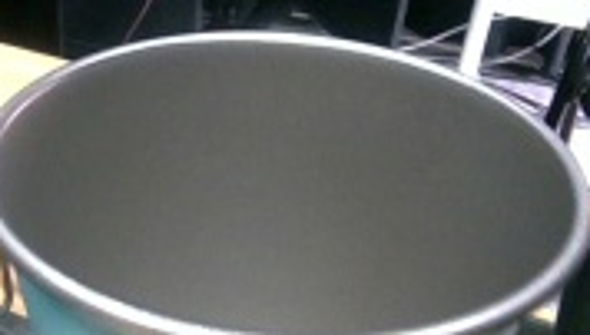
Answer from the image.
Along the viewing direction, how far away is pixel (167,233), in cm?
14.4
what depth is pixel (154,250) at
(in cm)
14.2
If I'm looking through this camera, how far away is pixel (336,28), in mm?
1912
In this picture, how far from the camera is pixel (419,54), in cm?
202.6
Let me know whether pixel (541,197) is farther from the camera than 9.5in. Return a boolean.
false
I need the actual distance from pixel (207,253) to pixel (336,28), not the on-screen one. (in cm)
180.4
